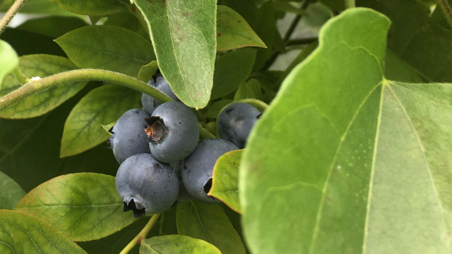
The ripe blue blueberry located at <146, 185> is approximately 1.5 cm in width.
The camera's distance to the ripe blue blueberry located at <146, 185> comes out to 16.4 cm.
The physical width of the blueberry cluster comes out to 3.6 cm.
The blueberry cluster appears at a camera distance of 16.5 cm.
